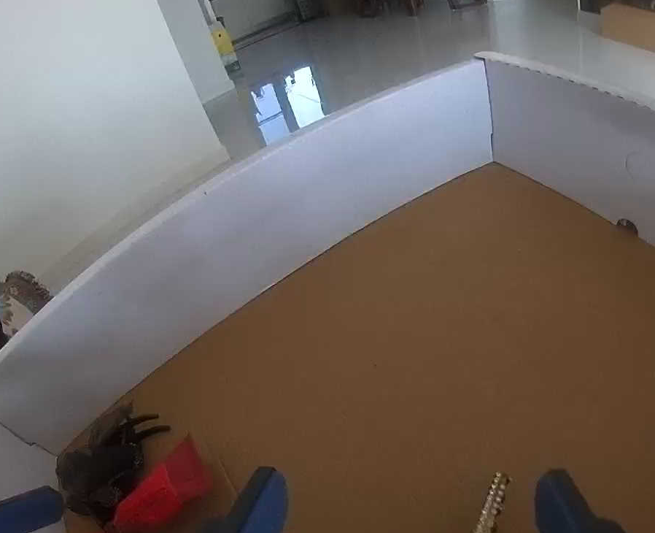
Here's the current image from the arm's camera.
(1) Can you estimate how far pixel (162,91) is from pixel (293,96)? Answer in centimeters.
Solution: 100.5 cm
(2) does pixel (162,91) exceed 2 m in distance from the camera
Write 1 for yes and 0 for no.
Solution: 0
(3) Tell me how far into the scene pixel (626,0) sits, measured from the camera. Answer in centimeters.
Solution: 204.0 cm
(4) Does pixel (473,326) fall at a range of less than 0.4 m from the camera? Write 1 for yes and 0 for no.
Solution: 1
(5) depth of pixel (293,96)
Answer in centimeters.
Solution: 249.8 cm
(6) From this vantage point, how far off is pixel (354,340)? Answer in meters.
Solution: 0.262 m
